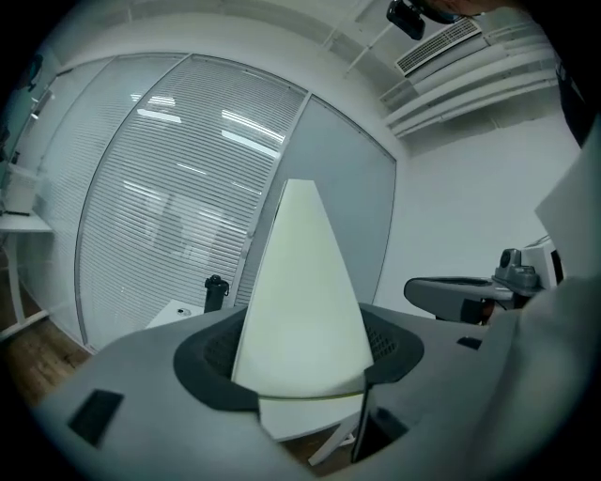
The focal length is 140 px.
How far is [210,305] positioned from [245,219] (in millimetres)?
449

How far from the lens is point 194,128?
59.5 centimetres

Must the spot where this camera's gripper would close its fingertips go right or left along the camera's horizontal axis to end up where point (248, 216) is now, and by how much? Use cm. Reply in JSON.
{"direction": "left", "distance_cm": 29.2}

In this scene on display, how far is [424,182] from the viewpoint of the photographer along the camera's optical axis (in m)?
1.105

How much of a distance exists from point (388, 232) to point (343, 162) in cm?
75.5

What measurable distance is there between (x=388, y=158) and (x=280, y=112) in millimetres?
1194

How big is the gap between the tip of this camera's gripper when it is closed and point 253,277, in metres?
0.699

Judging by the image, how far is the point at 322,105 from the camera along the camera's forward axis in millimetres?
961

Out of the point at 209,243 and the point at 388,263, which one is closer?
the point at 209,243

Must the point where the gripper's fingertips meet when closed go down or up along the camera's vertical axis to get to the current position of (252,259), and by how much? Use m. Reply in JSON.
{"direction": "down", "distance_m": 0.075}

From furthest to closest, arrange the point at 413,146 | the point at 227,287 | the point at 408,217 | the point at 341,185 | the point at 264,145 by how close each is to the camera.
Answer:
1. the point at 413,146
2. the point at 408,217
3. the point at 341,185
4. the point at 264,145
5. the point at 227,287

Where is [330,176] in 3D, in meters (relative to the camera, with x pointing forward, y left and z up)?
(0.952, -0.202, 0.423)

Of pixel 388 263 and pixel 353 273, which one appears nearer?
pixel 353 273

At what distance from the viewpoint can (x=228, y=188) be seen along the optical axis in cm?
68.8

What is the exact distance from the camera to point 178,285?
56.9cm

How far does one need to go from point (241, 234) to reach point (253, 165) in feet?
1.301

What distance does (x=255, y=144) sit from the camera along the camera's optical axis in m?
0.747

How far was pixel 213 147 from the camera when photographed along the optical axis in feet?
2.130

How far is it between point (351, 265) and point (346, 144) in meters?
0.985

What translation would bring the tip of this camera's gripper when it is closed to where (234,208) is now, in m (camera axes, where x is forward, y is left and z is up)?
(0.589, 0.362, 0.199)

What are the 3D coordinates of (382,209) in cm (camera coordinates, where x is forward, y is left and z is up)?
(118.6, -74.1, 23.6)

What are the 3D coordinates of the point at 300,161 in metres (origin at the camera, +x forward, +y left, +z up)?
(0.862, 0.004, 0.487)

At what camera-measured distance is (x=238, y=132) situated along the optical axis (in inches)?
27.65

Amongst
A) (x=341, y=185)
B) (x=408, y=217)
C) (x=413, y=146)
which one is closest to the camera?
(x=341, y=185)

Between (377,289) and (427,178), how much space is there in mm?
1221

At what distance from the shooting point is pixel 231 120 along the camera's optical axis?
682mm

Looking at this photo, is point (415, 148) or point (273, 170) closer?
point (273, 170)
